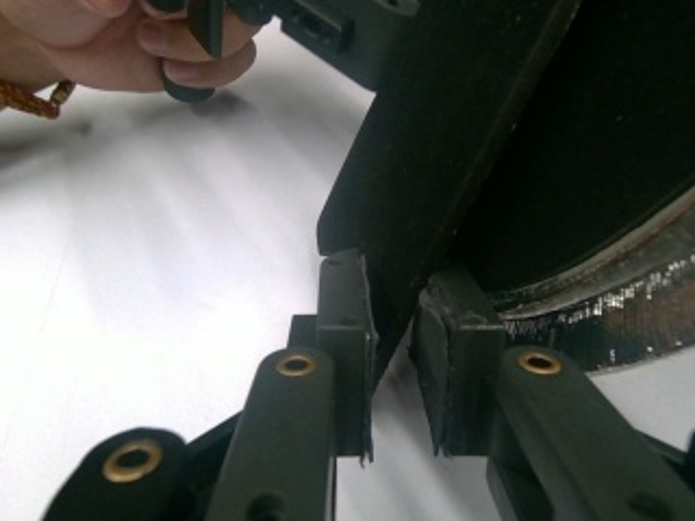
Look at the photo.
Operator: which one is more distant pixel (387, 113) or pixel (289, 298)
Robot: Pixel (289, 298).
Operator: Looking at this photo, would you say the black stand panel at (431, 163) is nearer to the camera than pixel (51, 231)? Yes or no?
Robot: Yes.
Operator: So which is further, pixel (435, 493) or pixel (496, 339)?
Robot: Pixel (435, 493).
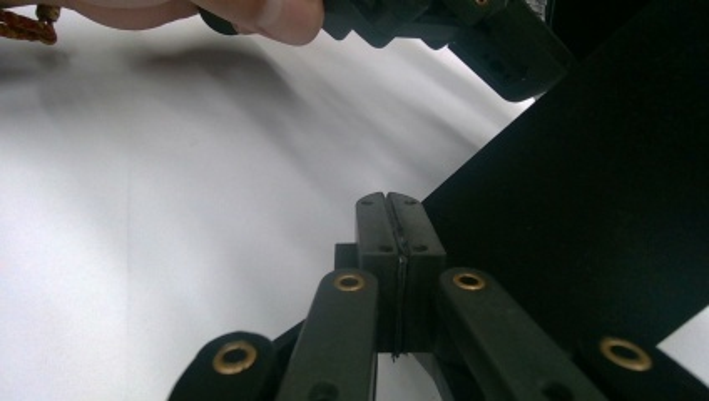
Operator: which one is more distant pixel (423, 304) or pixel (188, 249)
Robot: Pixel (188, 249).
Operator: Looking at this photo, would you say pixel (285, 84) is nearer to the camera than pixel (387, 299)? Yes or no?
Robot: No.
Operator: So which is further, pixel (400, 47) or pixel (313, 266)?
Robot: Pixel (400, 47).
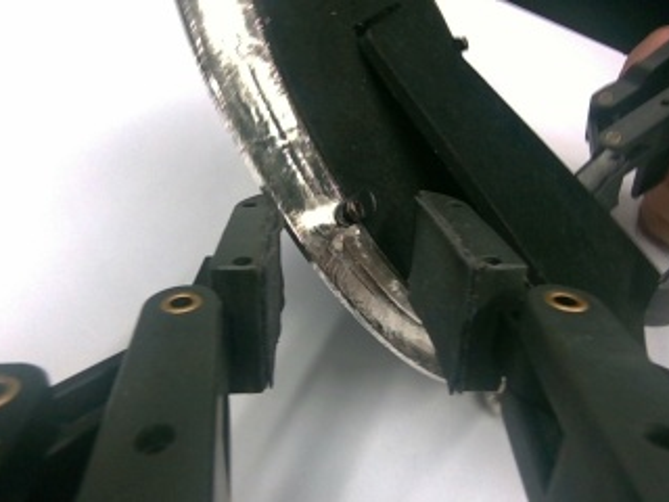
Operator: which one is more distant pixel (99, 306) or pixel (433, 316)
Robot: Pixel (99, 306).
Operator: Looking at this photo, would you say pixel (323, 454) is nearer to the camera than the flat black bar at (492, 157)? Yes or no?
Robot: No.
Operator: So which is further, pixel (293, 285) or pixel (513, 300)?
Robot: Pixel (293, 285).
